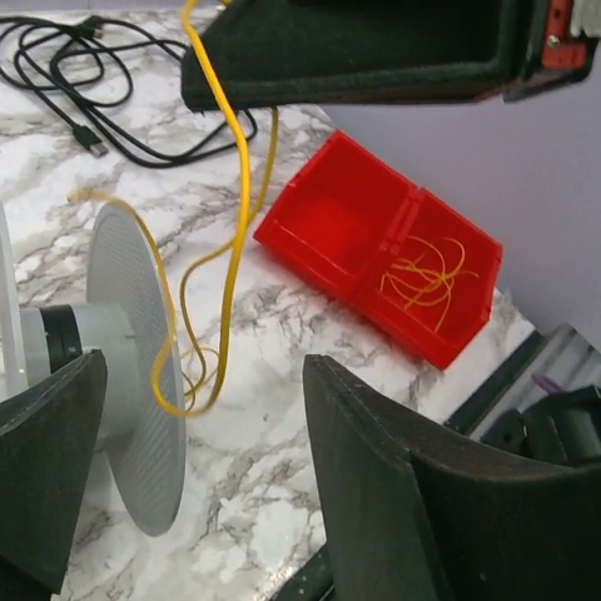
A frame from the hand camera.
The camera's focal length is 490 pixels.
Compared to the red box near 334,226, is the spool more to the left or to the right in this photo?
left
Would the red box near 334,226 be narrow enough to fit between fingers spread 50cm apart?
Yes.
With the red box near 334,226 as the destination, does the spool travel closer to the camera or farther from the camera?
farther
